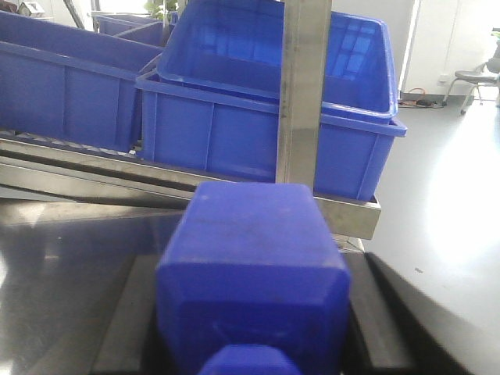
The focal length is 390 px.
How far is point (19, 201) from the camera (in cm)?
67.6
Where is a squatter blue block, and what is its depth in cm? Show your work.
Position in the image: (252, 271)
Edge pixels: (157, 278), (349, 278)
Apparent size = 349 - 157 = 192 px
Real size ~ 3.9 cm
Distance = focal length * real size / apparent size = 390 * 3.9 / 192 = 7.9 cm
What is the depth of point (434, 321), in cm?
7.6
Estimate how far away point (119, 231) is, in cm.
60.1
